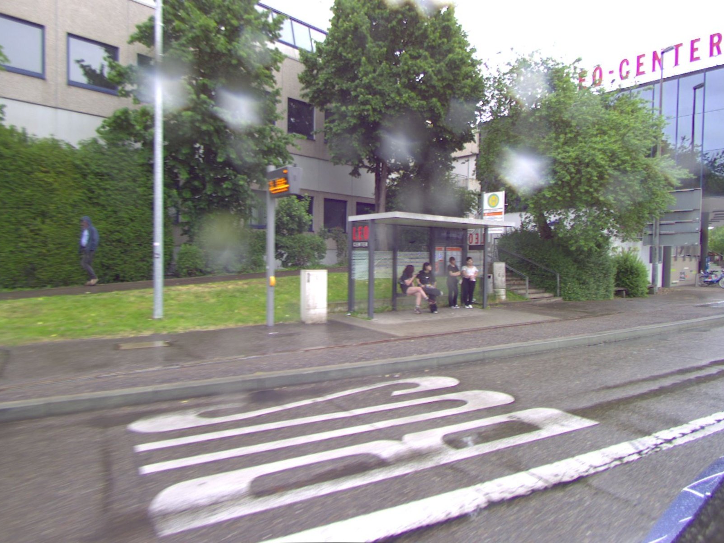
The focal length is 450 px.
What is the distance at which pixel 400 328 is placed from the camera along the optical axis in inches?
380

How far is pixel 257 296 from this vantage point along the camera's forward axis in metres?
11.5

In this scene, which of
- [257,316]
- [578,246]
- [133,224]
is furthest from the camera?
[578,246]

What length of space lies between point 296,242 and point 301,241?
0.21 m

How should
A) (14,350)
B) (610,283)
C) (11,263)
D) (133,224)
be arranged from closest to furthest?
(14,350) < (11,263) < (133,224) < (610,283)

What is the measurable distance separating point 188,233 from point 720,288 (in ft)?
93.6

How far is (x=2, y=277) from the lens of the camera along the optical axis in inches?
436

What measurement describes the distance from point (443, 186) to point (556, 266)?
7863mm

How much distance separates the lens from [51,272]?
11792 millimetres

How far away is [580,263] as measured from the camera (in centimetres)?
1817

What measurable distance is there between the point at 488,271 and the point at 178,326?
29.8ft

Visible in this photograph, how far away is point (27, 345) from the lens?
22.6 ft

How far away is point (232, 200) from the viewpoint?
15.5m

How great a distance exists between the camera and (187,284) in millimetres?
11440

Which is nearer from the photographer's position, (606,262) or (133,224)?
(133,224)

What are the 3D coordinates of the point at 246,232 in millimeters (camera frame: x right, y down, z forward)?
(-4297, -1390, 16538)

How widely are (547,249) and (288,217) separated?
1032cm

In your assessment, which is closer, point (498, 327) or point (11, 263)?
point (498, 327)

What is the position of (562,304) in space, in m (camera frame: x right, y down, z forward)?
(6.62, 1.06, 15.28)

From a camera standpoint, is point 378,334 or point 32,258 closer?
point 378,334

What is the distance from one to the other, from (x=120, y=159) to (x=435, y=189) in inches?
586

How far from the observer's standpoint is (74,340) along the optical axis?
7.33 meters

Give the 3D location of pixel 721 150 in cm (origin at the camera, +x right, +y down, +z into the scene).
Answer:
(1931, -630, 2523)
